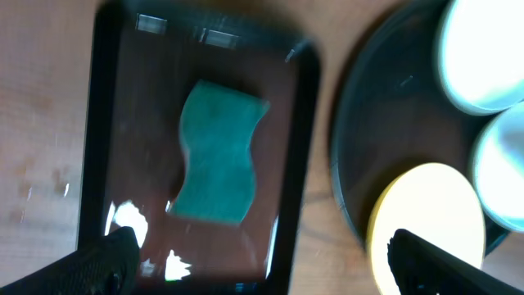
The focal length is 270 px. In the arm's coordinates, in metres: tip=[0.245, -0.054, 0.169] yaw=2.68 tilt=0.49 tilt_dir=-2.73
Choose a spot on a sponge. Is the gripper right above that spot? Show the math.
Sponge: at (218, 152)
Going straight down, the gripper lands at: (208, 171)
Error right in the picture ≈ 0.009 m
Error up in the picture ≈ 0.018 m
Picture right, in the arm's axes = (cos(yaw), sin(yaw)) = (cos(2.68), sin(2.68)) = (-0.895, 0.445)
Picture up, in the arm's axes = (-sin(yaw), cos(yaw)) = (-0.445, -0.895)
Move = error right * picture right + error up * picture up = 0.009 * (-0.895, 0.445) + 0.018 * (-0.445, -0.895) = (-0.016, -0.012) m
New position = tip + move = (0.245, -0.054) + (-0.016, -0.012) = (0.229, -0.066) m
Length of the move = sqrt((-0.016)^2 + (-0.012)^2) = 0.02000 m
Lined up (within 0.02 m)? 0.02000 >= 0.02, so no
